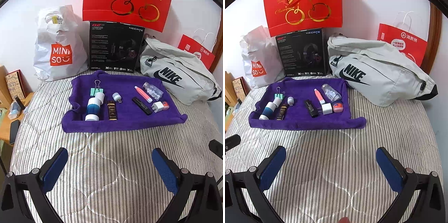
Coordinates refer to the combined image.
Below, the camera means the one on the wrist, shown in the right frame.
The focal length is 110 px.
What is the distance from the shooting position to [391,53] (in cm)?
26.3

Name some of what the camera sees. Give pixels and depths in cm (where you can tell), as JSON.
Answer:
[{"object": "clear pill bottle", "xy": [331, 92]}, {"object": "pink tube", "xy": [319, 96], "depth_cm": 36.5}, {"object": "purple towel", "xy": [302, 124], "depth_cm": 27.4}, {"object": "black bar", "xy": [310, 108], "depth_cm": 32.9}, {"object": "white charger", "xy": [326, 108], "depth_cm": 31.2}, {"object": "grey Nike bag", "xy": [377, 73], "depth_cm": 29.2}]

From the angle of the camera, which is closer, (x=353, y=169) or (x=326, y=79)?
(x=353, y=169)

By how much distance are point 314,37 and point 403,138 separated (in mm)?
478

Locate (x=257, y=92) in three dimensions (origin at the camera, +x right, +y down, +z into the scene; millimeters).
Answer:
(-404, -104, 426)

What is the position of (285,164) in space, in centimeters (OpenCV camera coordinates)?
(-13.0, 13.8, 22.5)

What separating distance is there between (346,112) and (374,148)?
12.6 centimetres

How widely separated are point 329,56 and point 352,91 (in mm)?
190

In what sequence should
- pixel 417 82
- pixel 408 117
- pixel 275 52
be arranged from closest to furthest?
pixel 417 82 < pixel 408 117 < pixel 275 52

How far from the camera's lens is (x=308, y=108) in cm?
33.1

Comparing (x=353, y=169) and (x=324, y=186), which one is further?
(x=353, y=169)

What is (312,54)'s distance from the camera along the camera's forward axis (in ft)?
1.294

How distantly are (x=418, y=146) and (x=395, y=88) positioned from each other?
20.0cm

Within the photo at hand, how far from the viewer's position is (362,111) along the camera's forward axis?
0.344 m

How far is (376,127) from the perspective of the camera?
0.996ft

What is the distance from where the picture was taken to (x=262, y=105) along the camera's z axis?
0.329 m

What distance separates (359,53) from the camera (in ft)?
1.114

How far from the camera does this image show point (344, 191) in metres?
0.190
